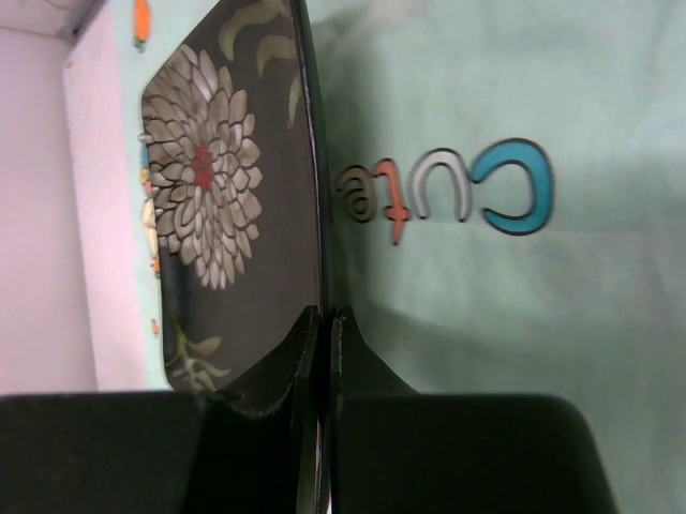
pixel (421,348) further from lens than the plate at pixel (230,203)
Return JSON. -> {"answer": false}
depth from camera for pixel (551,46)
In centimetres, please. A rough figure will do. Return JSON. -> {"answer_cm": 10}
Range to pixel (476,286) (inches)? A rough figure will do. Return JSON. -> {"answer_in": 5}
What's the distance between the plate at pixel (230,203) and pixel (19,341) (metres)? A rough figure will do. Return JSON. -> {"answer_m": 0.57}
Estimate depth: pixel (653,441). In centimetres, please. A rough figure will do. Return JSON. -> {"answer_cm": 9}
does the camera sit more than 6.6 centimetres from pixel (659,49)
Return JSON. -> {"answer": true}
